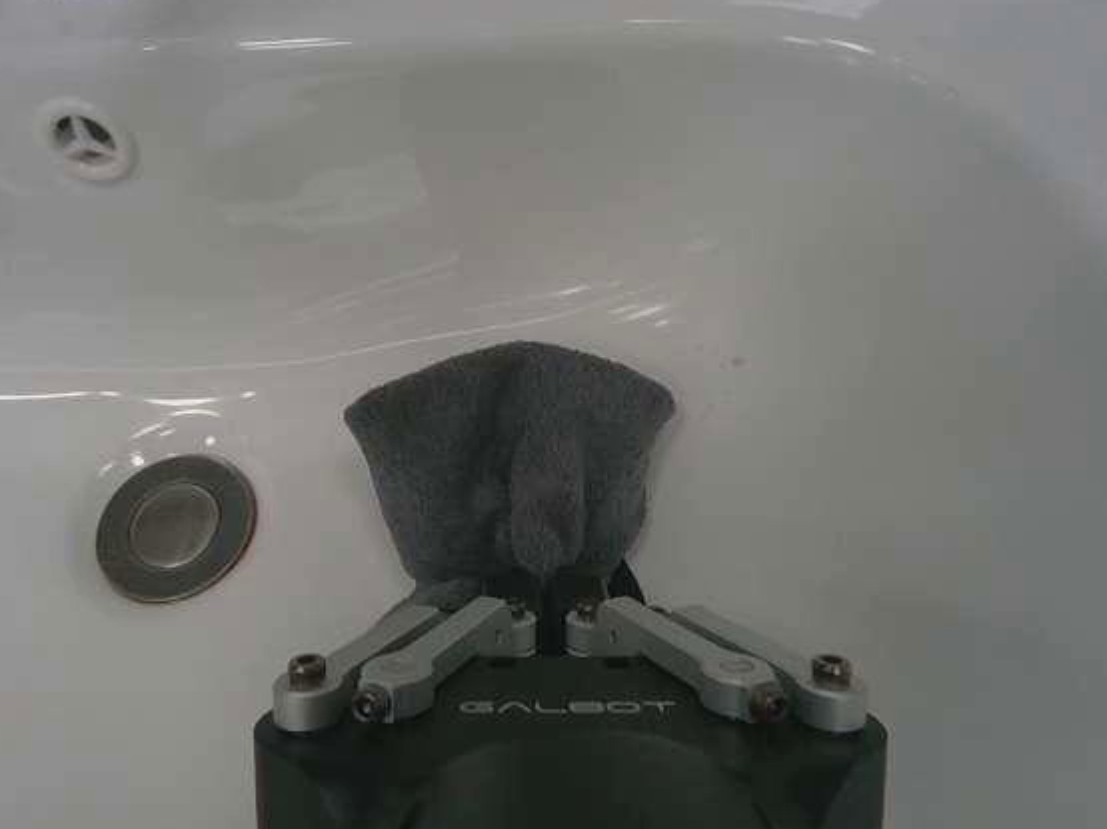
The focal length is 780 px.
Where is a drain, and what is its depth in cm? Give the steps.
Position in the image: (174, 526)
Endpoints: (115, 588), (235, 468)
Size in pixels = sqrt((235 - 115)^2 + (588 - 468)^2) = 170 px
Actual size ≈ 5.9 cm
Depth = focal length * actual size / size in pixels = 780 * 5.9 / 170 = 27.1 cm
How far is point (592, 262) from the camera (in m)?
0.26
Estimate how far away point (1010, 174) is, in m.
0.18
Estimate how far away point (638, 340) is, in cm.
26.5
